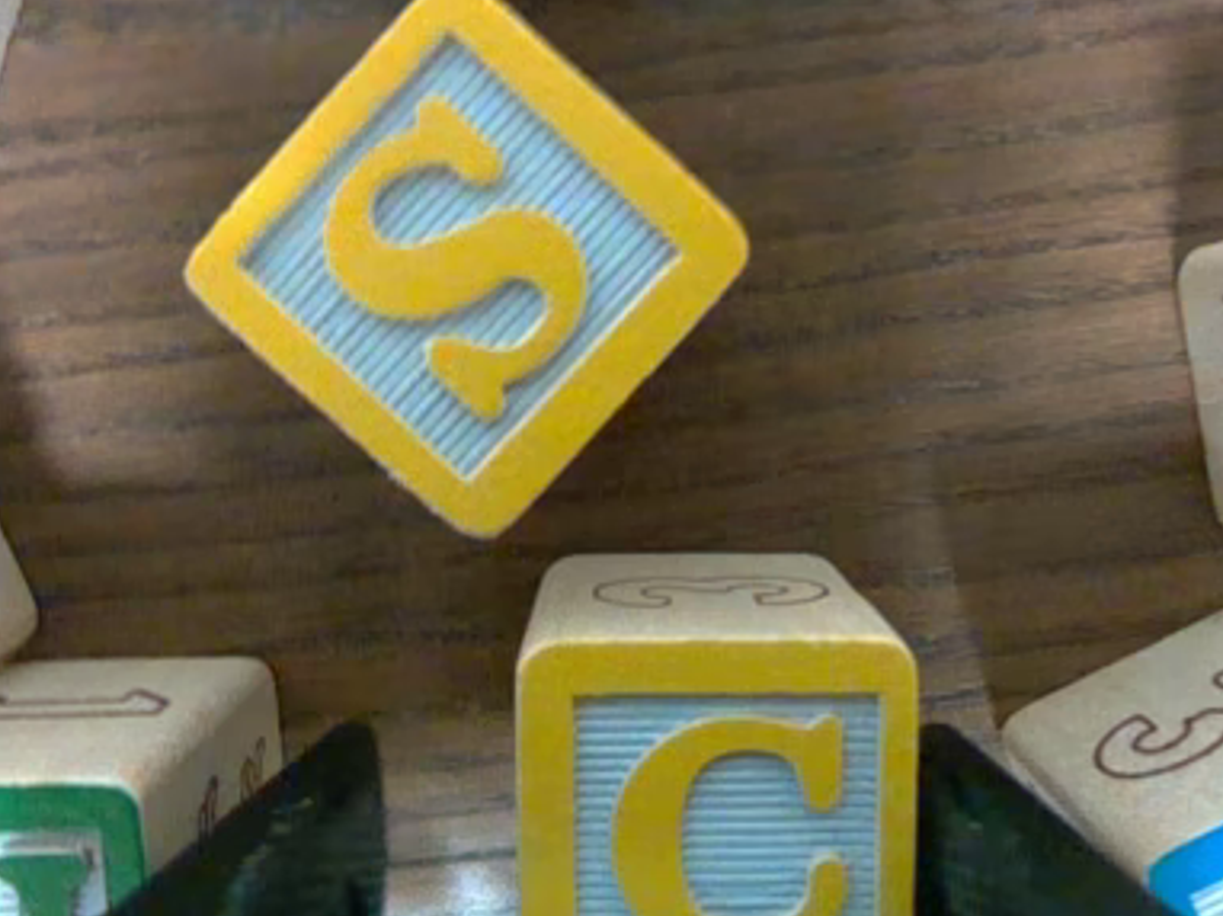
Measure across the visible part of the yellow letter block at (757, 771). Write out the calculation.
Real size ≈ 2.9 cm
Edge pixels: (520, 774), (914, 770)
Size in pixels = √((914 − 520)² + (774 − 770)²) = 394 px
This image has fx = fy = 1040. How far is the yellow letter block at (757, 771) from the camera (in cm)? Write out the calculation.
Depth = focal length × real size / size in pixels = 1040 × 2.9 / 394 = 7.7 cm
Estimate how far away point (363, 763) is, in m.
0.088
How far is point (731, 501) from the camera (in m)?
0.105
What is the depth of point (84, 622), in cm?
10.5
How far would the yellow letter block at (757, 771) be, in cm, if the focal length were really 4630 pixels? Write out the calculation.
Depth = focal length × real size / size in pixels = 4630 × 2.9 / 394 = 34.1 cm
